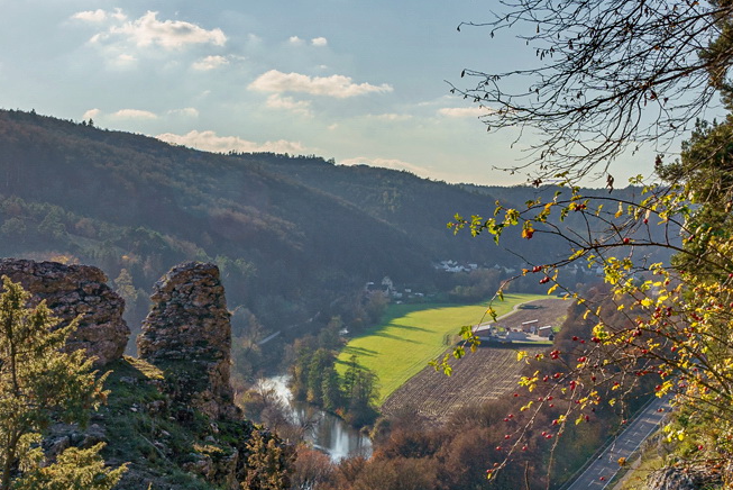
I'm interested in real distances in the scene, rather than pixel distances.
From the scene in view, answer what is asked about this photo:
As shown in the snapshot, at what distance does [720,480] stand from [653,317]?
5.88 feet

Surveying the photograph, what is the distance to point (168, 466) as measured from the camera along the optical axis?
1244 cm

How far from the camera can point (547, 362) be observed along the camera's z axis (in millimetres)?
5208

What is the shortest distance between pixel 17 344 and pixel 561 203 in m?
6.35

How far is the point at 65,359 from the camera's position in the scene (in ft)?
27.7

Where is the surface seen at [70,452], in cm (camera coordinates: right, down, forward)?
(-331, 230, 836)

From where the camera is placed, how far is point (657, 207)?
4181 millimetres

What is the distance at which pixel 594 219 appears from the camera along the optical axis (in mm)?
4472

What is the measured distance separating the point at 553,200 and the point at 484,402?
49525mm

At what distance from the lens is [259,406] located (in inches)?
2273

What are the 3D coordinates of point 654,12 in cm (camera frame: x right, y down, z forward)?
(168, -137, 479)

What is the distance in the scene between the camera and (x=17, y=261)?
15.8m

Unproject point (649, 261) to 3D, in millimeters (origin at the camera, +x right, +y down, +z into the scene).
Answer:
(1779, 113, 5144)

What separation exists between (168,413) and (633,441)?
1223 inches

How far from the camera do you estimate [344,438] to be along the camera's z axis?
204 ft

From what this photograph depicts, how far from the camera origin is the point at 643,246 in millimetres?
3934

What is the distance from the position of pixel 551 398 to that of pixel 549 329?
68cm

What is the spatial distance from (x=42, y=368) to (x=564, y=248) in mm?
5554
